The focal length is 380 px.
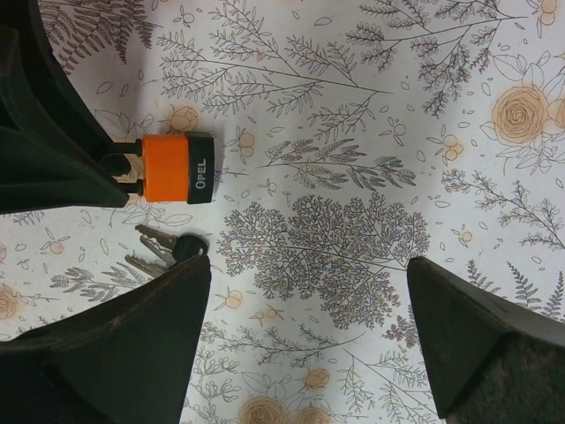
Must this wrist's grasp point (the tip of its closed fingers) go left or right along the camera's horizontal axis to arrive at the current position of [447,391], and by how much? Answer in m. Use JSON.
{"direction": "right", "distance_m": 0.036}

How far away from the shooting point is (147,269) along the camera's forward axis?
287mm

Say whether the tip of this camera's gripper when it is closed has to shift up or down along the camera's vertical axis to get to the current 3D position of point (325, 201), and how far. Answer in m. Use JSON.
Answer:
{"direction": "up", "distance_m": 0.027}

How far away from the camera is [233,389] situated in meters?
0.306

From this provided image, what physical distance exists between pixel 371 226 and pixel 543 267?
0.137 metres

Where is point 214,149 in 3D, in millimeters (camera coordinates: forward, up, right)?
(268, 43, -46)

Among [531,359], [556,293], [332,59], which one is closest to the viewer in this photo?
[531,359]

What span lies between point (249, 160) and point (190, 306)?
0.156 meters

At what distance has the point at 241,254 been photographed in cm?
28.3

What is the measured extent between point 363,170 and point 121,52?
0.587ft

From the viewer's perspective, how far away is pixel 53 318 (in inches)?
11.79

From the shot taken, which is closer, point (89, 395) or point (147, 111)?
point (89, 395)

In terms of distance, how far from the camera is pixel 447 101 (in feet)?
0.834

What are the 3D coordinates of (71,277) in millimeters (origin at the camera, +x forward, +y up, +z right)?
(292, -49, -155)

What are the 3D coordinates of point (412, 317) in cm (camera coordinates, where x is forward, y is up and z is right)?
(28.7, -8.2, 10.1)

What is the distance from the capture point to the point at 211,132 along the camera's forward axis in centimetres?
26.6

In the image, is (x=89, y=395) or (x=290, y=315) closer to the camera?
(x=89, y=395)

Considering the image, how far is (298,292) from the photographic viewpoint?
0.287 m

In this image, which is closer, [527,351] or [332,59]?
[527,351]

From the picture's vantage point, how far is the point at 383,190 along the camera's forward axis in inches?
10.56

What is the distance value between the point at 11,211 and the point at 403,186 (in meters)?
0.236

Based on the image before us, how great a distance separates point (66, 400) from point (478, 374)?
0.273 ft

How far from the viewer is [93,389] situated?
0.073 m

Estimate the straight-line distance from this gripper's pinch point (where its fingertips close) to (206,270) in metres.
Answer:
0.040

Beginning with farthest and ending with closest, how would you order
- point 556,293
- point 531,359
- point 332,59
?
point 556,293 → point 332,59 → point 531,359

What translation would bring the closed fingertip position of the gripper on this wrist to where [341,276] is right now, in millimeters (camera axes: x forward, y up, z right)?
(134, -28, 34)

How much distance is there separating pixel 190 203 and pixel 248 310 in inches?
3.71
